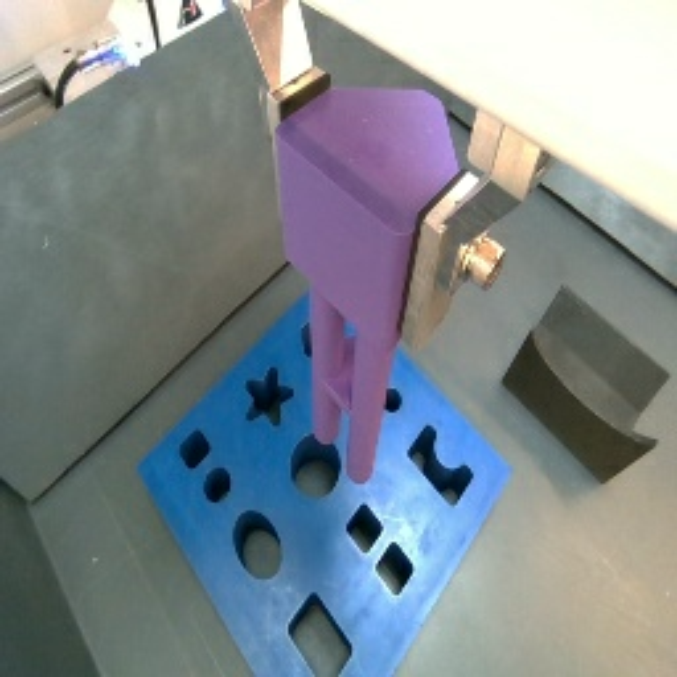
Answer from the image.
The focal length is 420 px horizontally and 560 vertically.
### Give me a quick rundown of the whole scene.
A metal gripper is holding a purple piece with two long prongs above a blue board with variously shaped cutouts. The board lies on a grey surface with dark grey panels around it. A dark block with a curved cutout sits off to the right.

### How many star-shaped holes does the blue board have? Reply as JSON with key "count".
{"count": 1}

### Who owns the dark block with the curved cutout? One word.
Unknown

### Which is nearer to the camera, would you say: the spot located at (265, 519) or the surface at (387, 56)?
spot located at (265, 519)

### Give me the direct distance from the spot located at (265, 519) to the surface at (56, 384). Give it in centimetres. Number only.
21.5

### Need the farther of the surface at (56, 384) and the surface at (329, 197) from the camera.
surface at (56, 384)

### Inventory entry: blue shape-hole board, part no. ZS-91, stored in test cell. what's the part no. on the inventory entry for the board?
The part number listed for the board is ZS-91.

